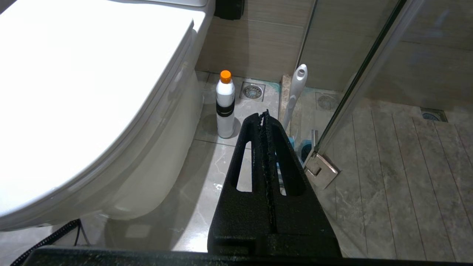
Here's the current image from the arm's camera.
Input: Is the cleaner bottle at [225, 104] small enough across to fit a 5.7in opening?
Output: Yes
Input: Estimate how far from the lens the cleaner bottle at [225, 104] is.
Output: 29.2in
